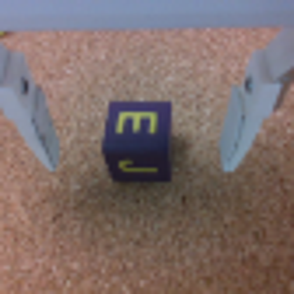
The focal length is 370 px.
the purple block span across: 1.2 inches.
